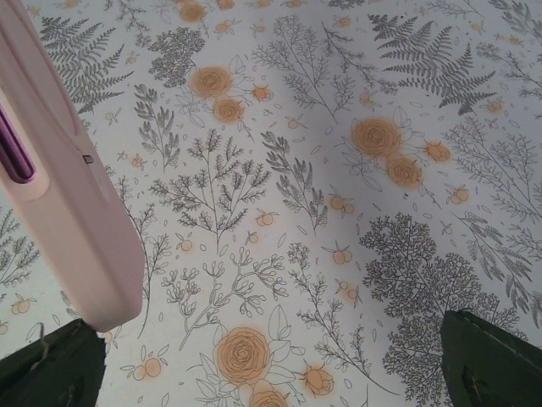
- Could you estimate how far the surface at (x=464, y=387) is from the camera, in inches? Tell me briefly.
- The estimated depth of the surface at (x=464, y=387) from the camera is 3.4 in.
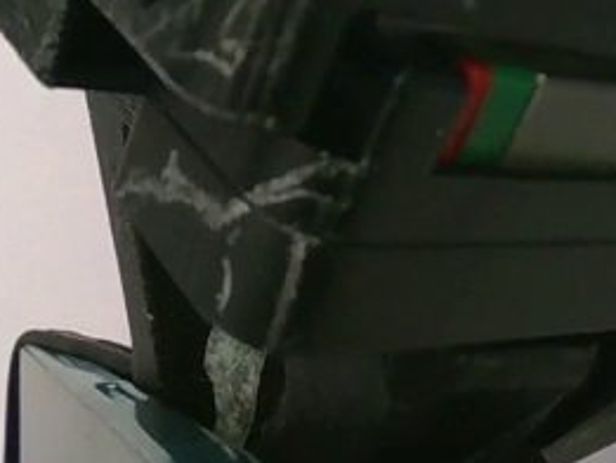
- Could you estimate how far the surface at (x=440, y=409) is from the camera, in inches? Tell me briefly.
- The estimated depth of the surface at (x=440, y=409) from the camera is 3.5 in.
